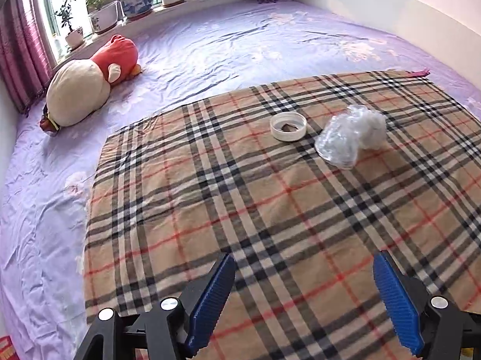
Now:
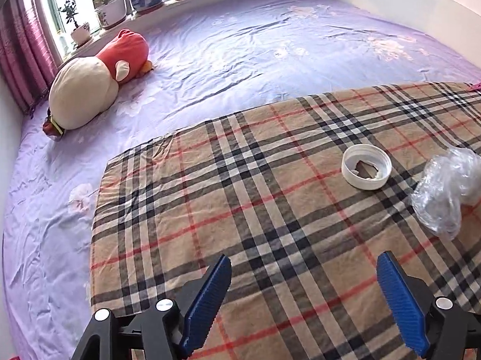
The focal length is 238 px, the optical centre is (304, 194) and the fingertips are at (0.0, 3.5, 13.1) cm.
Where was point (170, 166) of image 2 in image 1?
[154, 134]
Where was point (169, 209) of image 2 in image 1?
[151, 159]
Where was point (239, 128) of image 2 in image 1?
[205, 108]
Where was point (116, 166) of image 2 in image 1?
[115, 137]
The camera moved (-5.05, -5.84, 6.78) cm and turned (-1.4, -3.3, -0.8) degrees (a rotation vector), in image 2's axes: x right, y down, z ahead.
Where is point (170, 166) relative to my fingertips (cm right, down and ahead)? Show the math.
In image 1: (154, 134)
Lens distortion: too large to triangulate
Depth: about 19.0 cm
Right of the camera: about -12.1 cm
Down from the camera: about -2.5 cm
From the fingertips = (right, down, depth) - fingertips = (-12.1, -2.5, 19.0) - (0.0, 3.5, 13.1) = (-12.1, -6.0, 5.9) cm
Between the fingers? no
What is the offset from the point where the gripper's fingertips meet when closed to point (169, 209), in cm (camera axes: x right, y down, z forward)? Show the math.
In image 1: (151, 159)
Lens distortion: too large to triangulate
Depth: about 16.4 cm
Right of the camera: about -10.5 cm
Down from the camera: about 1.2 cm
From the fingertips = (right, down, depth) - fingertips = (-10.5, 1.2, 16.4) - (0.0, 3.5, 13.1) = (-10.5, -2.3, 3.3) cm
Between the fingers? no
